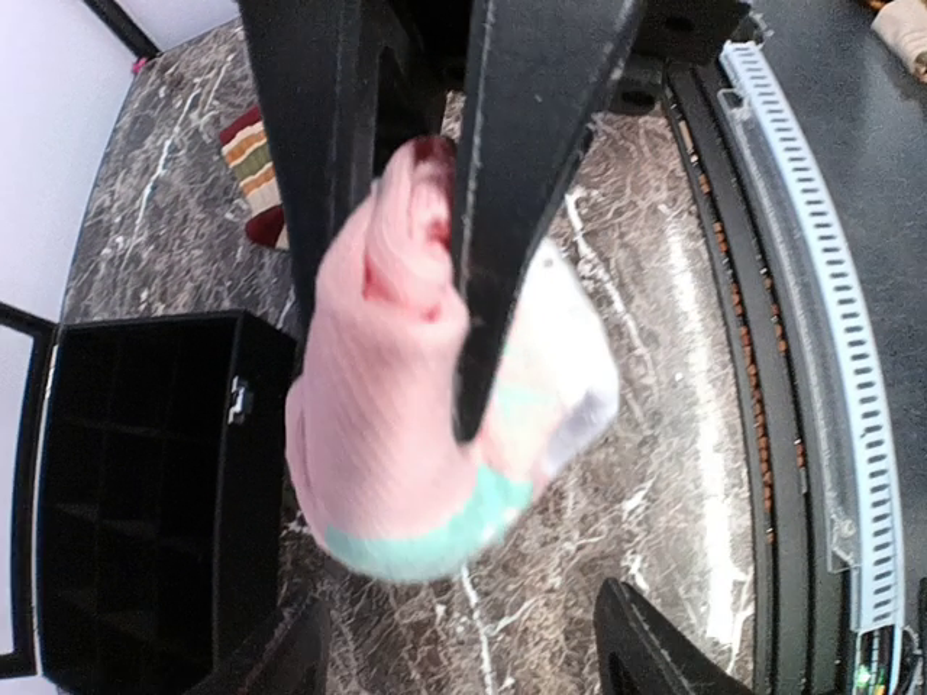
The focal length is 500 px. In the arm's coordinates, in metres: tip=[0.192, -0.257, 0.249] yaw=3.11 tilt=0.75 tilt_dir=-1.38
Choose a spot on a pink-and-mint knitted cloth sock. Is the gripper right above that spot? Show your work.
Pink-and-mint knitted cloth sock: at (400, 500)
Spot straight below the gripper: (533, 534)
Offset right in the image ~ -0.001 m
Offset up in the image ~ 0.024 m
Image right, in the arm's axes = (cos(yaw), sin(yaw)) = (cos(3.11), sin(3.11)) = (-1.000, 0.032)
Image up, in the arm's axes = (-sin(yaw), cos(yaw)) = (-0.032, -1.000)
Move = offset right * image right + offset up * image up = -0.001 * (-1.000, 0.032) + 0.024 * (-0.032, -1.000) = (0.000, -0.024) m
New position = tip + move = (0.192, -0.257) + (0.000, -0.024) = (0.192, -0.281) m
Distance to move = sqrt(0.000**2 + (-0.024)**2) = 0.024 m
Lined up (within 0.02 m)? 0.024 >= 0.02, so no
